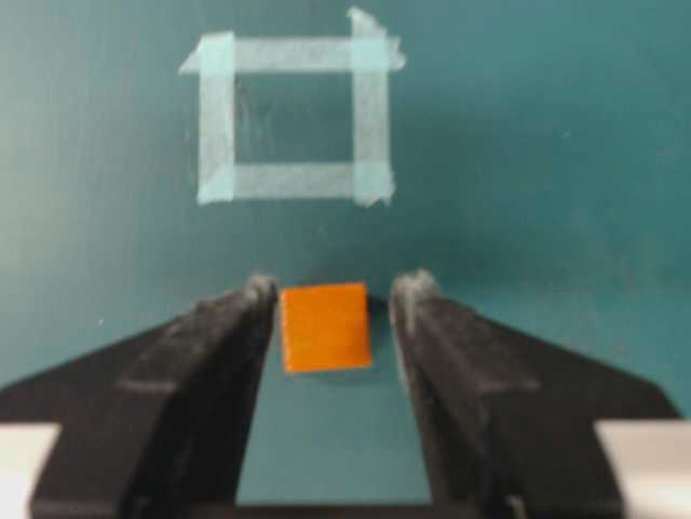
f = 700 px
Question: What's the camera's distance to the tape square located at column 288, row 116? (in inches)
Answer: About 9.6 inches

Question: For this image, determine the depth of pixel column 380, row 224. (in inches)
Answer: About 9.4 inches

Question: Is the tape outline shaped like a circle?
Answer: No, it's a square.

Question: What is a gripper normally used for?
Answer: Grasping and holding objects.

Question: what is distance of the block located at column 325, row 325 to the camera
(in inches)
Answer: About 7.8 inches

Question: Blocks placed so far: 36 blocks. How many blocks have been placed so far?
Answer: So far, 36 blocks have been placed.

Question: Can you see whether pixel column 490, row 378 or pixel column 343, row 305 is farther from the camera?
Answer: Pixel column 343, row 305

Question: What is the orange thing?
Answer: It is a square orange block.

